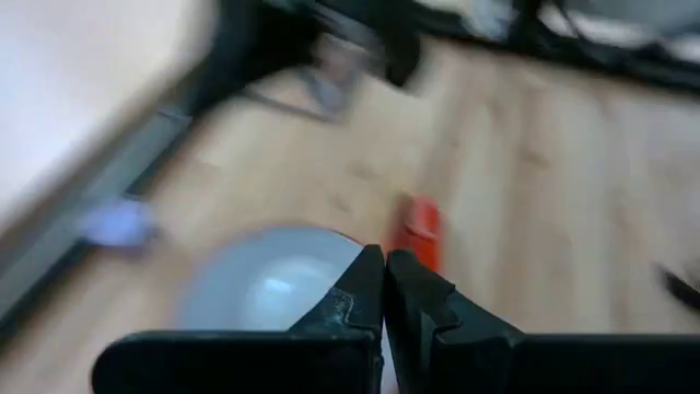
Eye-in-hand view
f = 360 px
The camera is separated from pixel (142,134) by 16 in.
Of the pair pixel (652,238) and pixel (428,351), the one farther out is pixel (652,238).
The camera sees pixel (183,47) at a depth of 23 in.
